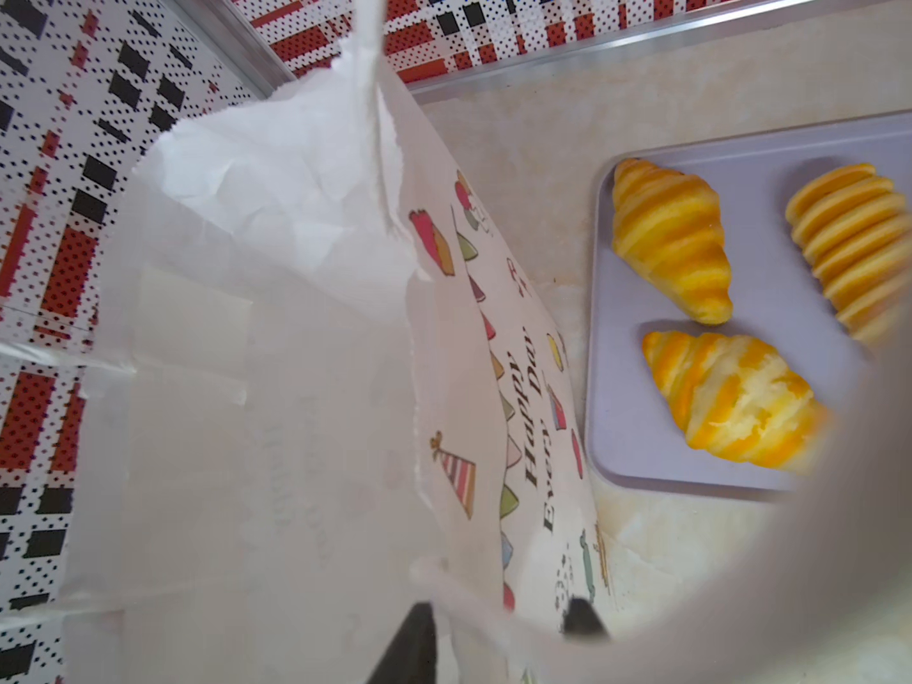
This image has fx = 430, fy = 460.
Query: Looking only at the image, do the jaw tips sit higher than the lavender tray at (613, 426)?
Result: no
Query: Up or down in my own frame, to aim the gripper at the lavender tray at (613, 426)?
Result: down
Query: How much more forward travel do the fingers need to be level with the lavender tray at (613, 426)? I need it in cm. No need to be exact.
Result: 23 cm
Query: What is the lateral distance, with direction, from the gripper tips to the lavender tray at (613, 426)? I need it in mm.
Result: 94 mm to the right
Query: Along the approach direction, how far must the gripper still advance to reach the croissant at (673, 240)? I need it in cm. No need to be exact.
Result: 27 cm
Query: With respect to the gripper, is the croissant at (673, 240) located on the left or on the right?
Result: right
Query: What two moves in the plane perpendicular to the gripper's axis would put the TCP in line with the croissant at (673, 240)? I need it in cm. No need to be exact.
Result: 13 cm to the right, then 3 cm up
